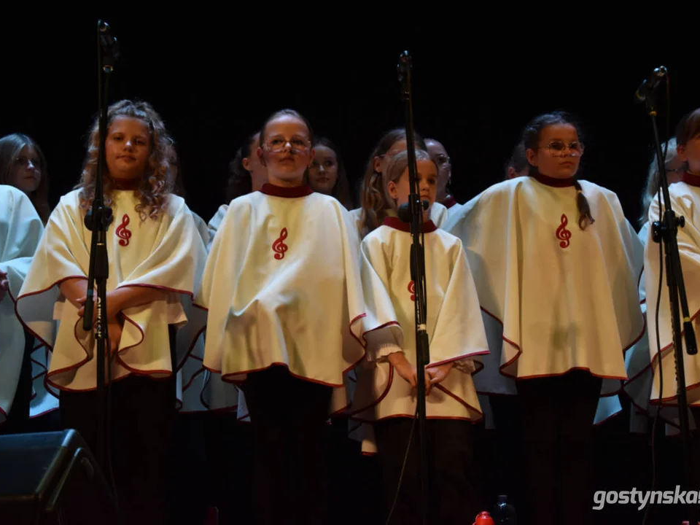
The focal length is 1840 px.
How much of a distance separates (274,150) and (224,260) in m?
0.57

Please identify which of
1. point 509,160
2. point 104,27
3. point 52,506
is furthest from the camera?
point 509,160

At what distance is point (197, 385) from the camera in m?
8.06

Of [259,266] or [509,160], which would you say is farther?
[509,160]

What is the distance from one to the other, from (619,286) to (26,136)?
307cm

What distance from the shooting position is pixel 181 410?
8046mm

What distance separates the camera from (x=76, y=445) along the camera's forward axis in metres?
4.31

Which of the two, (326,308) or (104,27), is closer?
(104,27)

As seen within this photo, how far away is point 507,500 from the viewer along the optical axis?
8.79 metres

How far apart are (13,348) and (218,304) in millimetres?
1112

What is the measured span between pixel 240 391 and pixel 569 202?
1596 mm

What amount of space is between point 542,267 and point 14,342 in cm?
220

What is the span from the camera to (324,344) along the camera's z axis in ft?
22.4

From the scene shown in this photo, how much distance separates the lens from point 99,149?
5.77 metres

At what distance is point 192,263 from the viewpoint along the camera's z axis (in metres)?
7.00

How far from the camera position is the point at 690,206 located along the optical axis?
7.79 m

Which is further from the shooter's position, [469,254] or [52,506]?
[469,254]

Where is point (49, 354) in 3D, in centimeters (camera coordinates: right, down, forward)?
(-120, 36, 733)

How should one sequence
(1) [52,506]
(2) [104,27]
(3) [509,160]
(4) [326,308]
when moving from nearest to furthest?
1. (1) [52,506]
2. (2) [104,27]
3. (4) [326,308]
4. (3) [509,160]

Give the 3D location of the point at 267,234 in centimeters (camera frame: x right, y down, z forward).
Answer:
(-32, -11, 710)

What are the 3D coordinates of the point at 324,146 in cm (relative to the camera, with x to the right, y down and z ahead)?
(-12, -58, 912)

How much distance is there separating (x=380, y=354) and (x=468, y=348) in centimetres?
33

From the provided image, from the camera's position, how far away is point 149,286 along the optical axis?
6651mm
